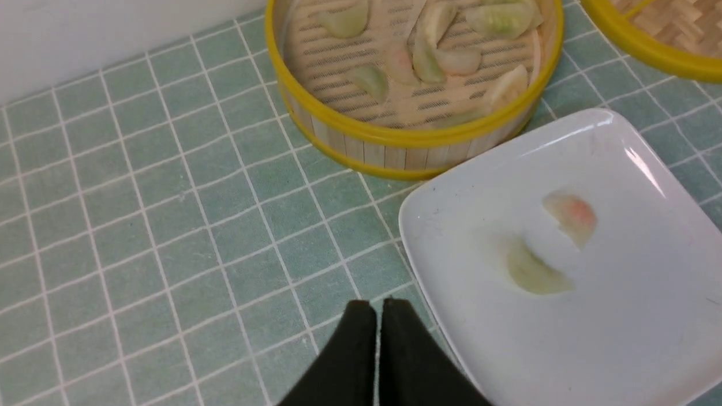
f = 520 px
depth reading for the plate at (629, 352) (centimetres) ... 40.5
sensor-to-pixel (386, 142) distance (centimetres) ... 41.9
closer to viewer pixel (179, 151) vs pixel (615, 348) ... pixel (615, 348)
range pixel (615, 348) to the plate at (629, 352) (centimetres) ... 1.1
pixel (189, 17) distance from viewpoint (centimetres) ... 52.5
pixel (502, 252) z-depth (centimetres) ... 43.9
straight-line distance pixel (189, 17) to pixel (179, 151) (centimetres) ... 14.2
pixel (187, 276) depth estimate (centimetres) ... 44.0
